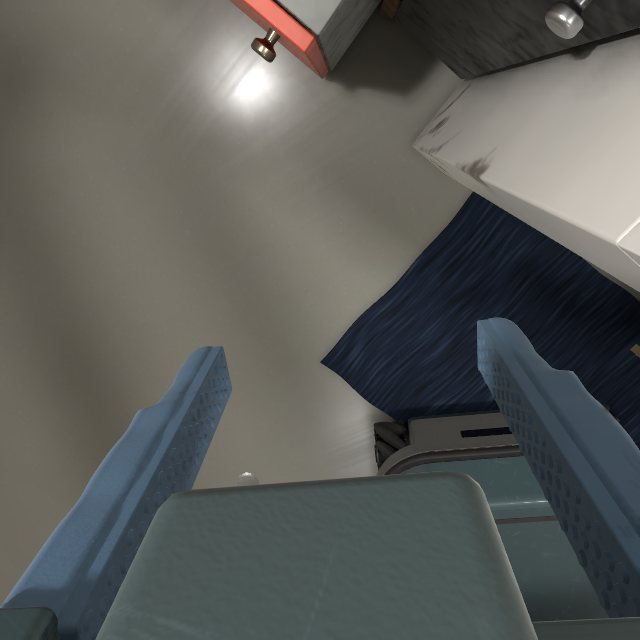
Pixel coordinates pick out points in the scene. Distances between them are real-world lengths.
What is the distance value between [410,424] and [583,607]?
0.438 metres

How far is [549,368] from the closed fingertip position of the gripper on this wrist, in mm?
62

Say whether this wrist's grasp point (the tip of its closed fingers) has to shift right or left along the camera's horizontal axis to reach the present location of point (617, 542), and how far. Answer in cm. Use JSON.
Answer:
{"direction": "right", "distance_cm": 3.5}

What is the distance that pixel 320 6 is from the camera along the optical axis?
450 millimetres

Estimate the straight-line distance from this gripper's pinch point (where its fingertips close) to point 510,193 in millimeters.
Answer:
249

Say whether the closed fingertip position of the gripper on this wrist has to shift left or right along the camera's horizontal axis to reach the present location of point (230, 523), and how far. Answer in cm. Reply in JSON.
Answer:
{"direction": "left", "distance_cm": 1.8}

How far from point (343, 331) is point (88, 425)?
610 millimetres

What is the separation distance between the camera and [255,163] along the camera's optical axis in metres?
0.917

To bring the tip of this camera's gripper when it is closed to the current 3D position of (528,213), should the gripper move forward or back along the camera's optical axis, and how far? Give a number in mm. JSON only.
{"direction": "forward", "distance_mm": 220}

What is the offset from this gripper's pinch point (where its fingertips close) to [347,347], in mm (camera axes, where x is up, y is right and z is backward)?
(-44, 46, -870)

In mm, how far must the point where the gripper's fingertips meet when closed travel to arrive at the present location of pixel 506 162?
303

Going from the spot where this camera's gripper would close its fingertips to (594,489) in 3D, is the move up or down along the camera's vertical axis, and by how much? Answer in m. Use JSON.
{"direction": "down", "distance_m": 0.017}

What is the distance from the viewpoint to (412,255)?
3.171ft

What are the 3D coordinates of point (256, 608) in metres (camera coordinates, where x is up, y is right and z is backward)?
(-0.021, -0.005, -0.037)

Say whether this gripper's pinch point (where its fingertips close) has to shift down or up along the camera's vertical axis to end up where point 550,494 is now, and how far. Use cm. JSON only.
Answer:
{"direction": "down", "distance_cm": 2.4}

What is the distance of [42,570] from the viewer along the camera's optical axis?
86 millimetres

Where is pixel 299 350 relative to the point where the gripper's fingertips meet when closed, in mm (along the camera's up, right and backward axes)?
(-50, -52, -883)

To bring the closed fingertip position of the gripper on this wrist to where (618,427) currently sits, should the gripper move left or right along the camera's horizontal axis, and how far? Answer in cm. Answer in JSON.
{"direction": "right", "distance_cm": 4.9}

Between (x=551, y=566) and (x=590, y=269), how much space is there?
0.535m

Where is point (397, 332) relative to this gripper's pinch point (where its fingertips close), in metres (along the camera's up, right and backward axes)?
(-0.013, 0.144, -0.854)
